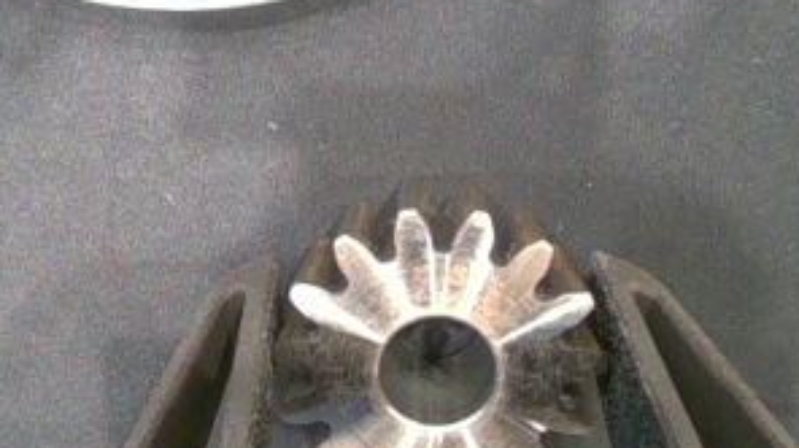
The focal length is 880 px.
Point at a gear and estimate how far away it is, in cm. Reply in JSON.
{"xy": [465, 400], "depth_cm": 11.6}
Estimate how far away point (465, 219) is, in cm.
11.2
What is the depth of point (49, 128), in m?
0.13
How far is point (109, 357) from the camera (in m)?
0.14
